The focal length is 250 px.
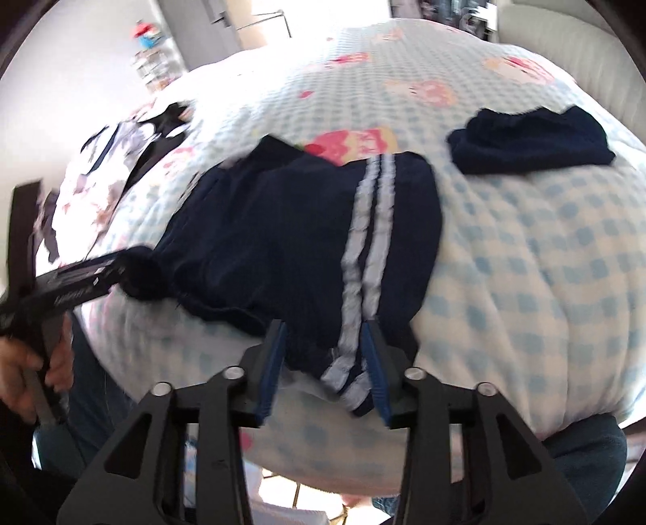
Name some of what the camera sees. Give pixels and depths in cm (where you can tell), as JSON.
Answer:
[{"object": "shorts", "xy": [283, 234], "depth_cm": 19.6}, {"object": "small navy garment", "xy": [529, 150]}]

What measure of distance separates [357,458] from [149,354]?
207 mm

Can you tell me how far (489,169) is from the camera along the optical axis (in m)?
0.20

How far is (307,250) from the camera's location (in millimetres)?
184

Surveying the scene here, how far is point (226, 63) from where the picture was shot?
838mm

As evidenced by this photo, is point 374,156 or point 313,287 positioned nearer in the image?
point 313,287

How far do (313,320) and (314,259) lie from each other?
45 mm

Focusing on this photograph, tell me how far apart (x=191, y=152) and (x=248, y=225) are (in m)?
0.33

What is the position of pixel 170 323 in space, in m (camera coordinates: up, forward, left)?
(-0.058, 0.202, 0.146)

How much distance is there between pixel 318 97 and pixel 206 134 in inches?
9.76

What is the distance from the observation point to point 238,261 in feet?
0.64

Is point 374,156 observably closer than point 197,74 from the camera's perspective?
Yes

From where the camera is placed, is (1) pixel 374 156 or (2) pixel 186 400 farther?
(1) pixel 374 156

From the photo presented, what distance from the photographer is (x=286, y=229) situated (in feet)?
0.65

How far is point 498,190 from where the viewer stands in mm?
194

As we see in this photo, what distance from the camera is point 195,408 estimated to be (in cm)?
6.3

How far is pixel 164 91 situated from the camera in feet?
3.40

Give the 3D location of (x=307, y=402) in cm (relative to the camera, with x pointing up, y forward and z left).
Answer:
(-9.1, 14.5, 0.9)
